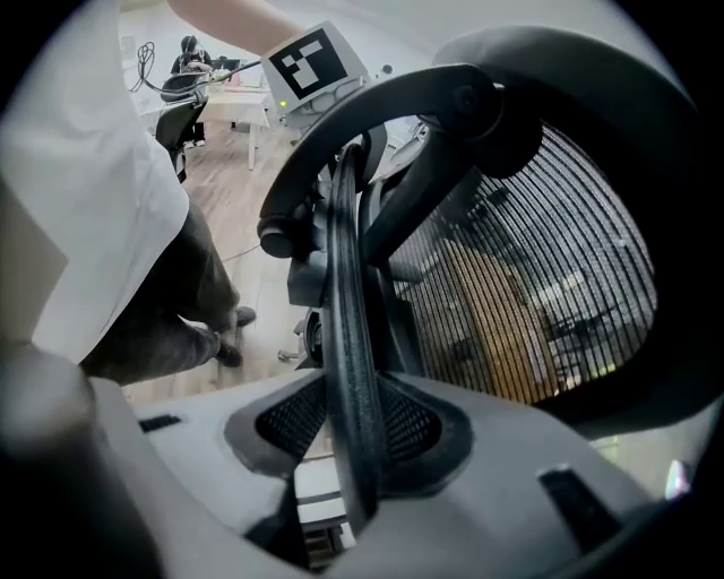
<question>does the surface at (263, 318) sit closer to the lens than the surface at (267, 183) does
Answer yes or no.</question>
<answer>yes</answer>
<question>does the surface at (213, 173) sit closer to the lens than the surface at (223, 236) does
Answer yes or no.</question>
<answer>no</answer>
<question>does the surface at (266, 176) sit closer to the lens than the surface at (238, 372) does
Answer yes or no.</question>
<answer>no</answer>
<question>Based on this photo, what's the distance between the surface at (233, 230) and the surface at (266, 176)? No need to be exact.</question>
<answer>84cm</answer>
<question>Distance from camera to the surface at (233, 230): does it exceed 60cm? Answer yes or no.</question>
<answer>yes</answer>
